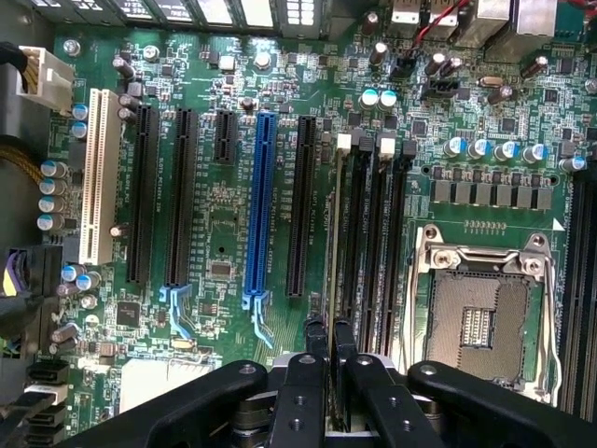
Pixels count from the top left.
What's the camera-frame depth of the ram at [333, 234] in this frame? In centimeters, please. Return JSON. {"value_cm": 18.4}
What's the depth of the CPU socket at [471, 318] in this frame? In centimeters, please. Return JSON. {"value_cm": 18.8}
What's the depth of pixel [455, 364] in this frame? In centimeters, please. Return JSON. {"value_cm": 18.8}
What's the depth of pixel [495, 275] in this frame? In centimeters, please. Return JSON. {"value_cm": 18.6}
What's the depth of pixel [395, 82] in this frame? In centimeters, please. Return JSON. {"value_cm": 18.8}
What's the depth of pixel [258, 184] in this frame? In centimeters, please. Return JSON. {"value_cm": 18.2}
